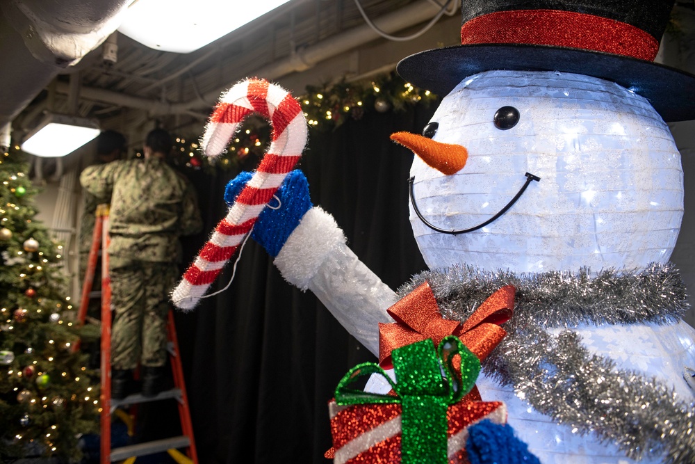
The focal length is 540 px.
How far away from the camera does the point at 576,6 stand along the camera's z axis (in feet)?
2.97

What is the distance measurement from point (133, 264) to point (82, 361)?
58cm

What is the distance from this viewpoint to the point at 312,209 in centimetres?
111

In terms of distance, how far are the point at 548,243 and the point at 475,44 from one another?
35cm

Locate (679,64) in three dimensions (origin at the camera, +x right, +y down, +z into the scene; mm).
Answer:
(824, -416, 1354)

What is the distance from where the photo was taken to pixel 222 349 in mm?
3117

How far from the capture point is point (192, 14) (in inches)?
69.7

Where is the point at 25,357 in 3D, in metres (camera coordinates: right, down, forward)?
(-1.56, 0.61, 2.64)

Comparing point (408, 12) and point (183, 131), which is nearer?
point (408, 12)

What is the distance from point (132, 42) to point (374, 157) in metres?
1.73

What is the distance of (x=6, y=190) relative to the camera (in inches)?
111

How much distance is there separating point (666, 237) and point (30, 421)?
282 centimetres

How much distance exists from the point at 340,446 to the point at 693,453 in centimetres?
44

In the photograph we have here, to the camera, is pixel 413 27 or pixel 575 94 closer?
pixel 575 94

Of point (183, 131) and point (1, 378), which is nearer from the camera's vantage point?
point (1, 378)

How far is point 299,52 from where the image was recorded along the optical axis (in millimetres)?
2707

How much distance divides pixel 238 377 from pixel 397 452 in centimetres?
234

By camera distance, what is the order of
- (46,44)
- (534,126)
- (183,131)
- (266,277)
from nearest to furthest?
(534,126)
(46,44)
(266,277)
(183,131)

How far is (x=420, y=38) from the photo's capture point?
243 centimetres

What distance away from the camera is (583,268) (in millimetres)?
854

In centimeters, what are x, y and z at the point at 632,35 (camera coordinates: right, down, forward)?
(48, -33, 92)

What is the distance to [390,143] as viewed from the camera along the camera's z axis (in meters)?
2.20

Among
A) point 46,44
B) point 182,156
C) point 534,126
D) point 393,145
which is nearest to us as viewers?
point 534,126
